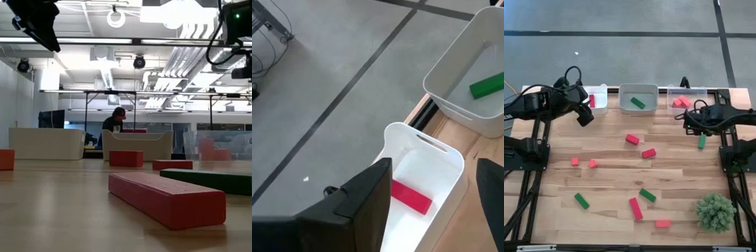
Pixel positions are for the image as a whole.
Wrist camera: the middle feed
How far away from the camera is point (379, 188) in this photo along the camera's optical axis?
7.9 centimetres

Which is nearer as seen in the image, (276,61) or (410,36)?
(410,36)

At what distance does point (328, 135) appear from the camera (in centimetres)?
184.6

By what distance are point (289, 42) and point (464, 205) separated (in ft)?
9.627

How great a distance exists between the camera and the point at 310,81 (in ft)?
7.518

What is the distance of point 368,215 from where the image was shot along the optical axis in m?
0.068

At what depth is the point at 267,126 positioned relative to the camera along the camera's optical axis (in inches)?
89.52

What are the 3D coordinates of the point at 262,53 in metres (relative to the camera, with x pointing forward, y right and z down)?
(2.882, -1.246, -0.791)

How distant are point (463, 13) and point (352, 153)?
1.319 metres

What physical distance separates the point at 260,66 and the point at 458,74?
2749 mm

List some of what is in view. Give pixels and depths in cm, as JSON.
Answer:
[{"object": "red bar", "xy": [409, 196], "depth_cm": 37.5}]

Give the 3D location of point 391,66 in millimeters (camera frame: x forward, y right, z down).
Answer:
(1867, 113, -455)

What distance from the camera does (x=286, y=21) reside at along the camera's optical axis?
120.08 inches

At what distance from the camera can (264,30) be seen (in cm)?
308.2

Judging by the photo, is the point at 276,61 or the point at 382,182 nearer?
the point at 382,182

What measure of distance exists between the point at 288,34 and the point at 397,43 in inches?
57.97

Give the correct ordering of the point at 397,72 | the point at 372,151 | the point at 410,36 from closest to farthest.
1. the point at 372,151
2. the point at 397,72
3. the point at 410,36

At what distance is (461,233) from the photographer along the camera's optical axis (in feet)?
1.037
